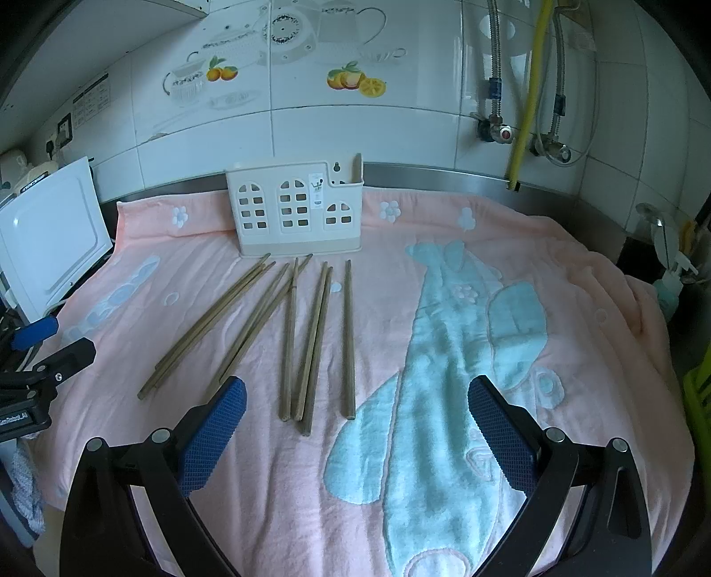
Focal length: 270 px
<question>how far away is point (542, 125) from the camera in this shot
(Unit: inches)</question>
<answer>13.4 inches</answer>
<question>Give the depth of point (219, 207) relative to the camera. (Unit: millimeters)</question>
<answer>445 millimeters</answer>
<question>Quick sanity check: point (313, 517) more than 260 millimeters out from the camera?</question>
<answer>no</answer>
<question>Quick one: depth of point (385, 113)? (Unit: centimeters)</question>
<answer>38.4 centimeters</answer>
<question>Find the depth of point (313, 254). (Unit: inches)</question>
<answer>15.8 inches</answer>
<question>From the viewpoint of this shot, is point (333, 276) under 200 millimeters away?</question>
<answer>no</answer>
